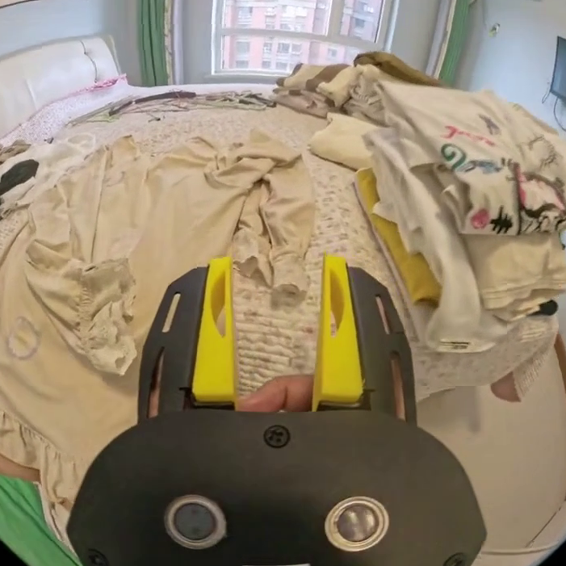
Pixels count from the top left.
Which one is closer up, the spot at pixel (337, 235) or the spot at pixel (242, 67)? the spot at pixel (337, 235)
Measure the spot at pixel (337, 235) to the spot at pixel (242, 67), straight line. ~285.8 cm
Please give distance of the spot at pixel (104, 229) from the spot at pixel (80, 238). ~4.4 cm
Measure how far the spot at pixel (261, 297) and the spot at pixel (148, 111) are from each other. ~121.6 cm
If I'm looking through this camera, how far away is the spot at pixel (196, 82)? ~176.9 cm
